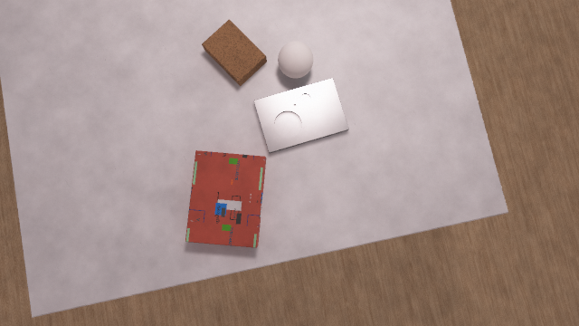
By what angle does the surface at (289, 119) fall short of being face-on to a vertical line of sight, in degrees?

0 deg

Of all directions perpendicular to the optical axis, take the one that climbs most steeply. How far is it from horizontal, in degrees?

6 deg

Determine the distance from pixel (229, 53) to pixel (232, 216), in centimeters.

26 centimetres

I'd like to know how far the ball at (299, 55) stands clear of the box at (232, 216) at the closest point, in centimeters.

13 centimetres

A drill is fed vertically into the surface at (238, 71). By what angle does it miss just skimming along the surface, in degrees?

89 deg

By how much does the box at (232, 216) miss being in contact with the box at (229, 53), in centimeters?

12 centimetres

